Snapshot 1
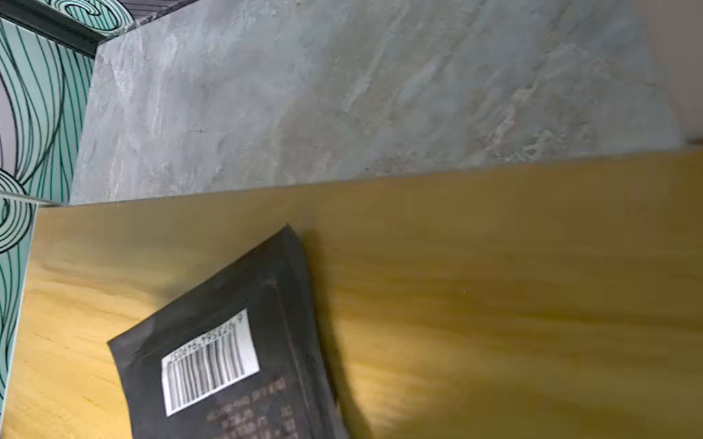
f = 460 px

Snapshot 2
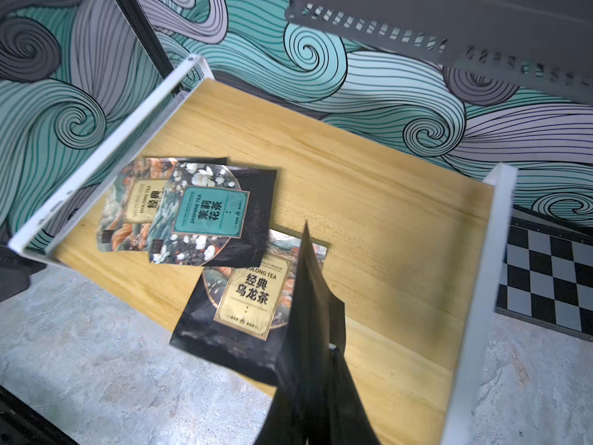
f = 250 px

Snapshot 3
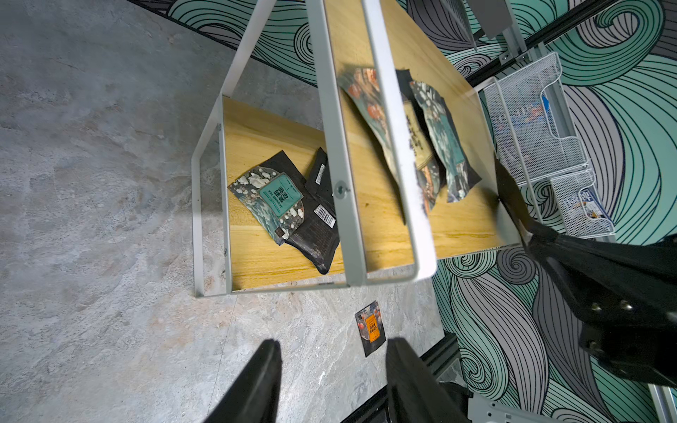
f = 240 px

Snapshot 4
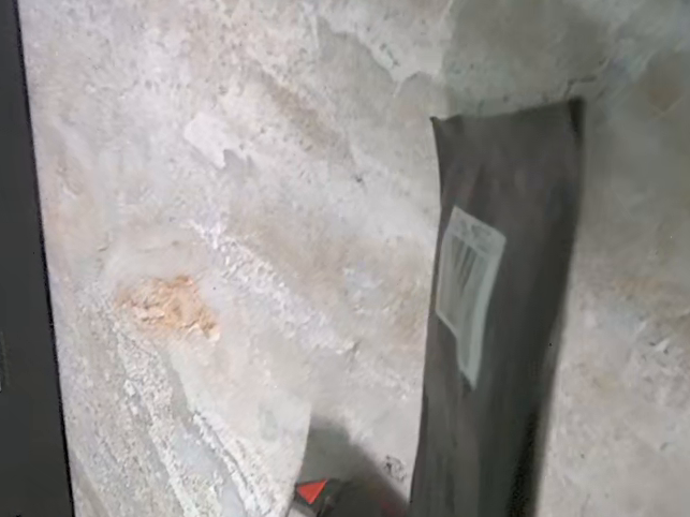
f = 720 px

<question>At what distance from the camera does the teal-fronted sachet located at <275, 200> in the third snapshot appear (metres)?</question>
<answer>0.264</answer>
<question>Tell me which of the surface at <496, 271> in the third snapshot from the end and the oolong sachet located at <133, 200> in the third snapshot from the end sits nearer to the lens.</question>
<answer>surface at <496, 271> in the third snapshot from the end</answer>
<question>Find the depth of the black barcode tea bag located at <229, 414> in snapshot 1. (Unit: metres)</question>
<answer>0.113</answer>
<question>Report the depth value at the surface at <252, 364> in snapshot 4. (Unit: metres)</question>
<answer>0.208</answer>
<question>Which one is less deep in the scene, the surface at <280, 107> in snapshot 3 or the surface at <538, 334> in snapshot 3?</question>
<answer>surface at <280, 107> in snapshot 3</answer>
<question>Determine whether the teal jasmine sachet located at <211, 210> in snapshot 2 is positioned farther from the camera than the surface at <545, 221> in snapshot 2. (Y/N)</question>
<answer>N</answer>
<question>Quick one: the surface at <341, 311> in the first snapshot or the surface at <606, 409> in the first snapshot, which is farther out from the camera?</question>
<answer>surface at <341, 311> in the first snapshot</answer>
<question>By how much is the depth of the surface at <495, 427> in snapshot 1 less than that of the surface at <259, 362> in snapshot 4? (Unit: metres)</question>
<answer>0.124</answer>
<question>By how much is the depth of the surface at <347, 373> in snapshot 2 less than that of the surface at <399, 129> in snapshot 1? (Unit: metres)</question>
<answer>0.223</answer>
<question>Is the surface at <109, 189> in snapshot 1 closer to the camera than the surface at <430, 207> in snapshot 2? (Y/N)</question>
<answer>N</answer>
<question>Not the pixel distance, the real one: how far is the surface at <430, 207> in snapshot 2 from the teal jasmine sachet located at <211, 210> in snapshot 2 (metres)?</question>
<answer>0.170</answer>
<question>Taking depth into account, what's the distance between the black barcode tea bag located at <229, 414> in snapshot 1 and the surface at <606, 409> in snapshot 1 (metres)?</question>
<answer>0.083</answer>
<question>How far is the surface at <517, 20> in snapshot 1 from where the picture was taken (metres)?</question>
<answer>0.270</answer>
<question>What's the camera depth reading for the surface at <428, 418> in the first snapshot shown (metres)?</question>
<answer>0.088</answer>
